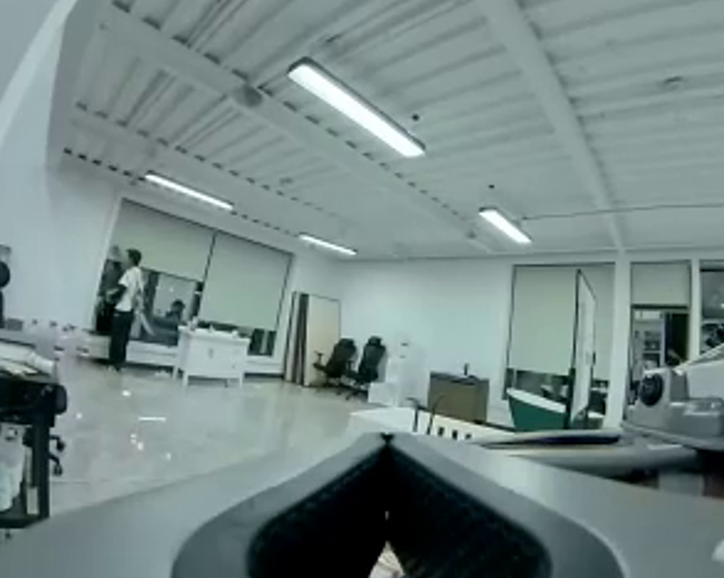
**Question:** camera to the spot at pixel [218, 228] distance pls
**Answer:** 201.7 in

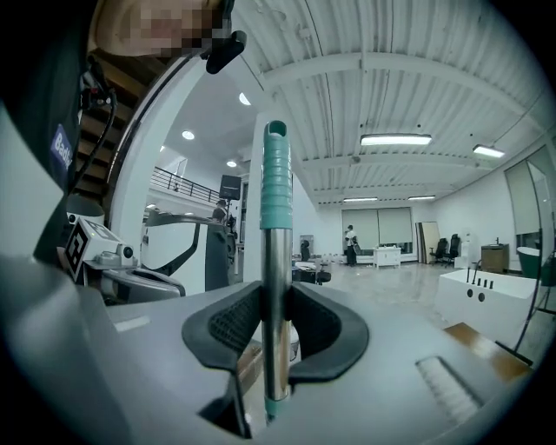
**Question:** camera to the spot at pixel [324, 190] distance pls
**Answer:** 171.2 in

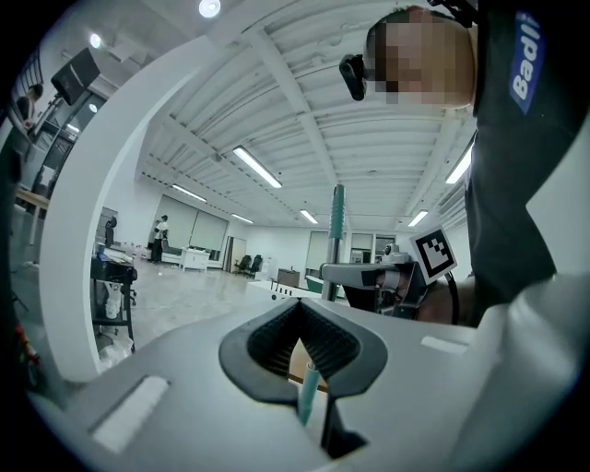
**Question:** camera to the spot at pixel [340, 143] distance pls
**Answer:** 70.4 in

